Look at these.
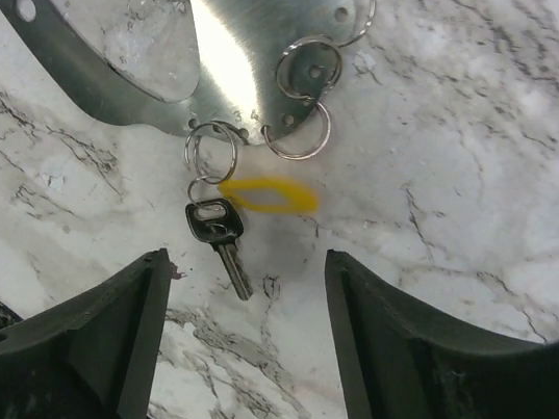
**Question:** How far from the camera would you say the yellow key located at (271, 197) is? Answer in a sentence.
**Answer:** The yellow key located at (271, 197) is at a depth of 0.167 metres.

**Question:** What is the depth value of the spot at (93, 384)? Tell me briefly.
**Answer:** The spot at (93, 384) is at a depth of 0.081 metres.

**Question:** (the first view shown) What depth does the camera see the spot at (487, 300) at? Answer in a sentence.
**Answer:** In camera coordinates, the spot at (487, 300) has a depth of 0.175 metres.

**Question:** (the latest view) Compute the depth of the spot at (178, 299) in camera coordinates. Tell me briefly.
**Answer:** The depth of the spot at (178, 299) is 0.196 metres.

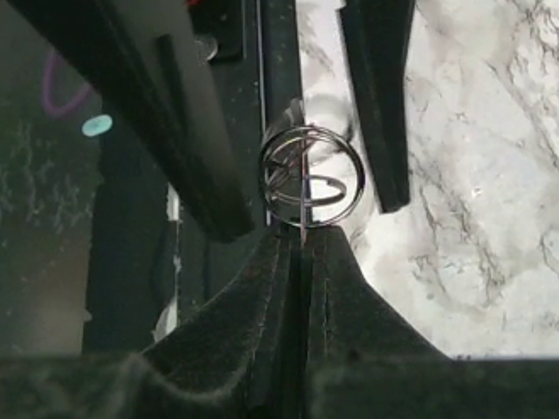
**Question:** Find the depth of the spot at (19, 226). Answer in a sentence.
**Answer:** The spot at (19, 226) has a depth from the camera of 0.499 metres.

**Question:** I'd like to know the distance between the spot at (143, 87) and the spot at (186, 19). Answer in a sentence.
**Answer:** The estimated distance from the spot at (186, 19) to the spot at (143, 87) is 0.037 metres.

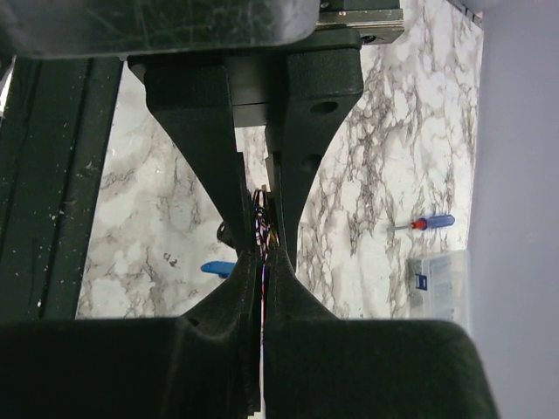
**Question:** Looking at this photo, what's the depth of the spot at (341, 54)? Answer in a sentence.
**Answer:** The spot at (341, 54) has a depth from the camera of 0.088 metres.

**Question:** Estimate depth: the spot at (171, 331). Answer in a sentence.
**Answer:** Seen from the camera, the spot at (171, 331) lies at a depth of 0.034 metres.

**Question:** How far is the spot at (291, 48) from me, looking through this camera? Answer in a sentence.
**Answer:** The camera is separated from the spot at (291, 48) by 0.086 metres.

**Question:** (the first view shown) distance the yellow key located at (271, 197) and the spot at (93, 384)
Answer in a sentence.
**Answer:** From the yellow key located at (271, 197) to the spot at (93, 384) it is 0.101 metres.

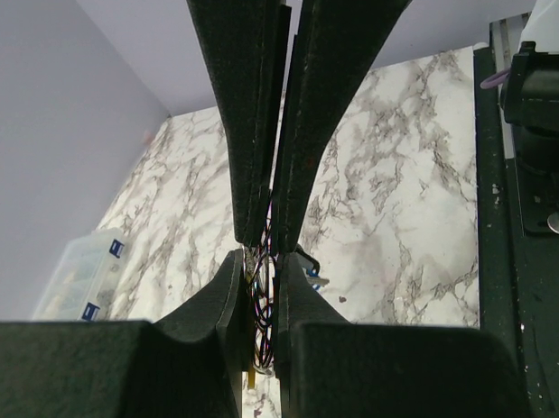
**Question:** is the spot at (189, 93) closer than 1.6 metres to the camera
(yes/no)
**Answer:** Yes

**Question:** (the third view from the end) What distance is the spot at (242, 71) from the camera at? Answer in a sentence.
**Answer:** From the lens, the spot at (242, 71) is about 0.524 metres away.

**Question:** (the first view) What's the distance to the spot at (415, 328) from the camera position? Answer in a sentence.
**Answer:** The spot at (415, 328) lies at roughly 0.077 metres from the camera.

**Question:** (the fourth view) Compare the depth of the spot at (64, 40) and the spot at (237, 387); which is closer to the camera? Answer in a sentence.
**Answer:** Measured from the camera, the closer of the spot at (64, 40) and the spot at (237, 387) is the spot at (237, 387).

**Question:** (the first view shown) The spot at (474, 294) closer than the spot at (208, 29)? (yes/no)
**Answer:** No

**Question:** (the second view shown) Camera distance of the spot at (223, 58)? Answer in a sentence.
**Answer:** The z-distance from the camera to the spot at (223, 58) is 0.529 metres.

